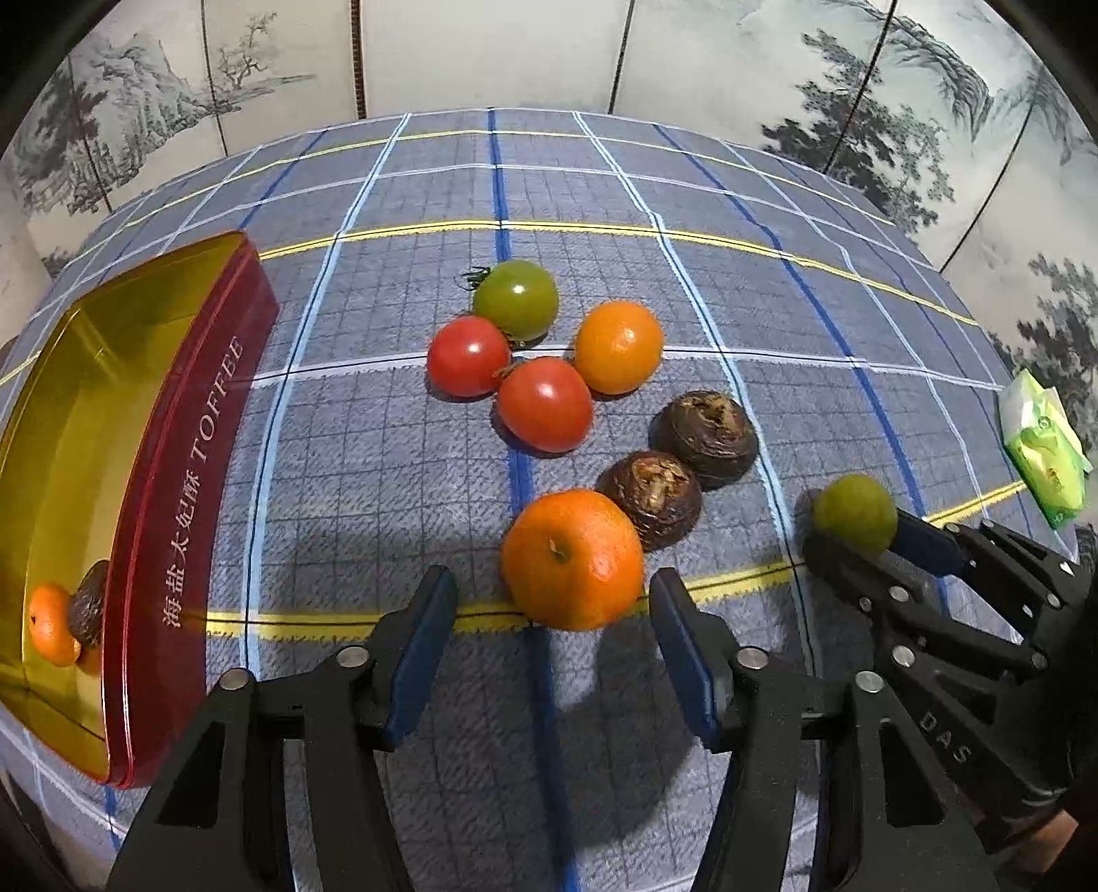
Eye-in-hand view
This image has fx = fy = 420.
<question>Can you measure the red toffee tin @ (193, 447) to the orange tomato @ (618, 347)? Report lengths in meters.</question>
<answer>Roughly 0.164 m</answer>
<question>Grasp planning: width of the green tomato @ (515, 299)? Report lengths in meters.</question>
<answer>Roughly 0.037 m</answer>
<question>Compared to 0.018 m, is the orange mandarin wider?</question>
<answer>Yes</answer>
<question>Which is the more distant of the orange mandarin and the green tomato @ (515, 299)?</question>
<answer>The green tomato</answer>
